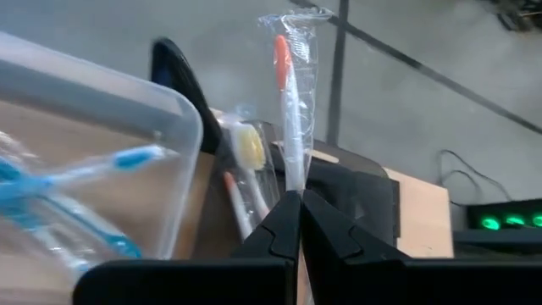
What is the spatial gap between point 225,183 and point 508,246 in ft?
4.260

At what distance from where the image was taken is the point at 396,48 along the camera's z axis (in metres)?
1.955

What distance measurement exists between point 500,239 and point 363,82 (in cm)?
105.5

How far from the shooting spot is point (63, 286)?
172mm

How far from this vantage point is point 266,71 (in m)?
1.374

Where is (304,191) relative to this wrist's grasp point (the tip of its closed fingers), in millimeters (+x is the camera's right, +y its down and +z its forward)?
(0, -4, -7)

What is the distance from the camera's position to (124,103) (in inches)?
7.96

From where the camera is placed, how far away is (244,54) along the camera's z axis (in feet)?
4.408

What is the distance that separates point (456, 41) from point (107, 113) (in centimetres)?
291.0

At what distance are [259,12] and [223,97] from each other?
58.3 cm

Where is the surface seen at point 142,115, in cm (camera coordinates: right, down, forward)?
(-10.2, -2.8, 20.8)

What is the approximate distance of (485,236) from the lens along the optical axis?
1.090m

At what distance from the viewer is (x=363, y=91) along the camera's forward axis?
1668 mm

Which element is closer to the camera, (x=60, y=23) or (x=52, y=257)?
(x=52, y=257)

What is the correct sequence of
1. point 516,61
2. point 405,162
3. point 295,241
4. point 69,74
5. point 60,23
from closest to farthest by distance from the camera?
point 295,241 < point 69,74 < point 60,23 < point 405,162 < point 516,61

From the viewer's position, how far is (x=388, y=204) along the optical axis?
0.279 metres

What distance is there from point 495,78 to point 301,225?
10.577 ft

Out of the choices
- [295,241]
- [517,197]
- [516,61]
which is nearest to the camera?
[295,241]

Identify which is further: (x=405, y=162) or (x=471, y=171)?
(x=471, y=171)

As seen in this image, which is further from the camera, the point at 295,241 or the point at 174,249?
the point at 174,249

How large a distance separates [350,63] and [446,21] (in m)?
1.416

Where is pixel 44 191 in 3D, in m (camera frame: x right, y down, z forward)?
(-0.141, 0.024, 0.164)

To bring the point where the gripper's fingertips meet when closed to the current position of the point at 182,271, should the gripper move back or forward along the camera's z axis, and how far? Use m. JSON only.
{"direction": "back", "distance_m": 0.076}

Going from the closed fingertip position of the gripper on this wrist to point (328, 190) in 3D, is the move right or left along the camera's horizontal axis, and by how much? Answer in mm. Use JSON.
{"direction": "right", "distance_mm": 38}

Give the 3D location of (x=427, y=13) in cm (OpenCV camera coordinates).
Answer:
(128.0, -117.9, 229.3)

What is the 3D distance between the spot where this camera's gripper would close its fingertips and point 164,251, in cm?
13.1

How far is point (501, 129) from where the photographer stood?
7.492 feet
